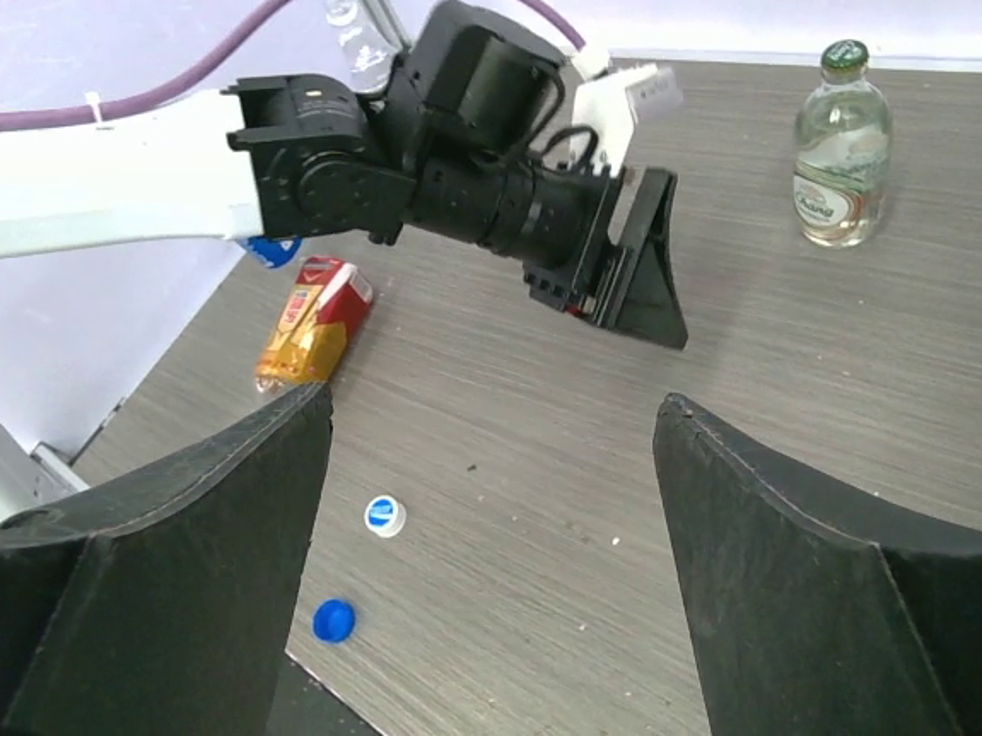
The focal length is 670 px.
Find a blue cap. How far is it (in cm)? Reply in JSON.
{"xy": [333, 620], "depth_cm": 50.8}
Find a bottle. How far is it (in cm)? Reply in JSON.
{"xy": [842, 125], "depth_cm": 45.1}
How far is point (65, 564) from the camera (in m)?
0.060
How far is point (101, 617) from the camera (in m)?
0.065
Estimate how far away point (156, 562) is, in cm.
7.6
